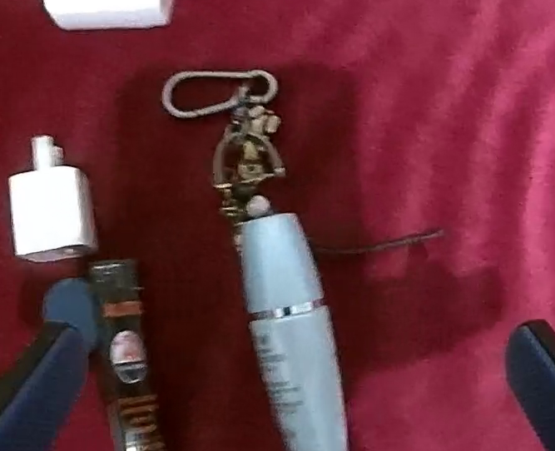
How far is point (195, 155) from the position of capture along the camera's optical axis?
0.197 metres

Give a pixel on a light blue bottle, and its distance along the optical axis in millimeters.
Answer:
(298, 374), 164 millimeters

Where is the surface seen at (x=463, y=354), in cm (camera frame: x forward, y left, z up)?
(18.5, -7.1, -5.1)

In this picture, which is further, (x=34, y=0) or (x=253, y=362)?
(x=34, y=0)

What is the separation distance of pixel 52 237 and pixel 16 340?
5.2 cm

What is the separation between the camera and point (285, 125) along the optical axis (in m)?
0.199

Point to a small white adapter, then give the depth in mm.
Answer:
(52, 215), 170 mm

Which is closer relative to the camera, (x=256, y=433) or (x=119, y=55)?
(x=256, y=433)

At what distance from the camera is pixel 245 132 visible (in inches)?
7.47

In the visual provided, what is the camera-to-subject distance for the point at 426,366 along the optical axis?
0.606 ft

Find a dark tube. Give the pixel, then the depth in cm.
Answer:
(131, 383), 17.3 cm

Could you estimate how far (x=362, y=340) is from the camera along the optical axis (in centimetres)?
18.7

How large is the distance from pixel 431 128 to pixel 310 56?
0.190 ft

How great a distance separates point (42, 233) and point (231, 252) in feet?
0.231

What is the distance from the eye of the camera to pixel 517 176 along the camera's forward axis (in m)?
0.197

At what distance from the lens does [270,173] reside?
19.2 centimetres

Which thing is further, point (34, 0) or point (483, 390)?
point (34, 0)

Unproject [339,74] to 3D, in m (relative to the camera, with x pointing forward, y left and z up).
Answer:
(0.202, -0.025, 0.062)

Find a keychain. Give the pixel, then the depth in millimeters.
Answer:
(219, 94), 200 millimeters

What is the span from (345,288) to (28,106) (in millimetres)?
153

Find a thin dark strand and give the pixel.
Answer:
(384, 245)

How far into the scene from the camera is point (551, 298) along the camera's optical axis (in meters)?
0.189
